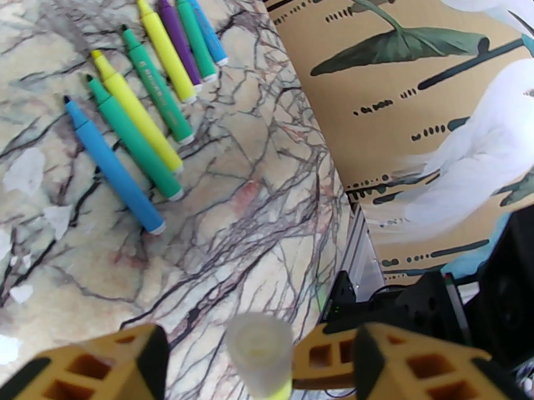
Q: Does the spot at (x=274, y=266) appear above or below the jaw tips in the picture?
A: above
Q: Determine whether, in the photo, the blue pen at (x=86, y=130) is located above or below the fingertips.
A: above
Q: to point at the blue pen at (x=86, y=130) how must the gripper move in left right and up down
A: 0.11 m to the left; 0.01 m up
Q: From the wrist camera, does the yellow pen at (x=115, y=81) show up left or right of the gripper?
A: left
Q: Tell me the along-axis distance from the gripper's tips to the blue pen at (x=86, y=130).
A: 0.15 m
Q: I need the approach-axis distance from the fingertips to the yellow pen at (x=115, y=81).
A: 0.19 m
